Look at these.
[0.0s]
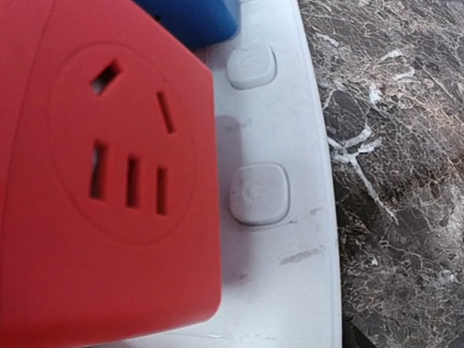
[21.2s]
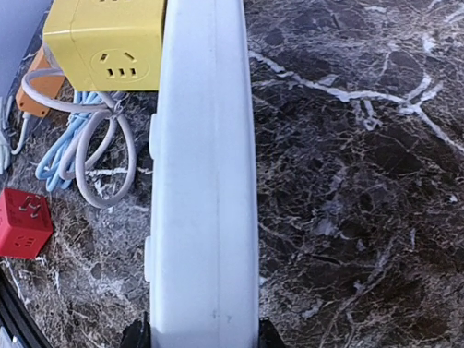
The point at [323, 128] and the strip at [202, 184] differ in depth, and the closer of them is the strip at [202, 184].
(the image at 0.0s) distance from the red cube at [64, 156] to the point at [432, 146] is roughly 20.5cm
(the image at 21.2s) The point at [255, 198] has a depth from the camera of 9.1cm.
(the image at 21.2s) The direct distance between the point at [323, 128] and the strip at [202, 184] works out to 13.0cm.
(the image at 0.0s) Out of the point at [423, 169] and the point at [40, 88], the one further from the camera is the point at [423, 169].
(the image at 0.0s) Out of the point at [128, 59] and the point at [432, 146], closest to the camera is the point at [128, 59].
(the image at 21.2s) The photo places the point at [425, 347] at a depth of 13.4cm.
